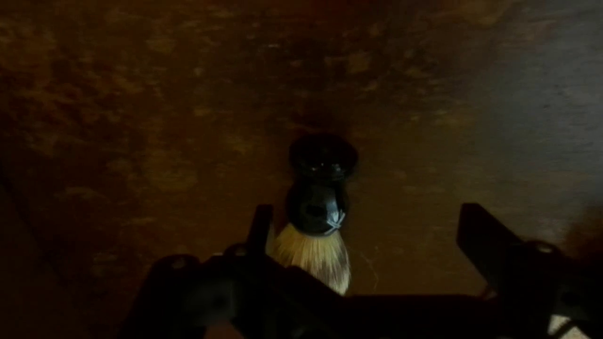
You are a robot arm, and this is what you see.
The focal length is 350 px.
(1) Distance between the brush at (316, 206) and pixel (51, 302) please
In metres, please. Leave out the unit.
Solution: 0.250
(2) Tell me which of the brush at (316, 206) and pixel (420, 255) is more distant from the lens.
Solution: pixel (420, 255)
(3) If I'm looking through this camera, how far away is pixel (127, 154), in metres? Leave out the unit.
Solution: 0.212
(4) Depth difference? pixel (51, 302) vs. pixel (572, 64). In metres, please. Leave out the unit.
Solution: 0.118
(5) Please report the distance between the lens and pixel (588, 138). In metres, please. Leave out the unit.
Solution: 0.186
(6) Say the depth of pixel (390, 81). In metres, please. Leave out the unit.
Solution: 0.175
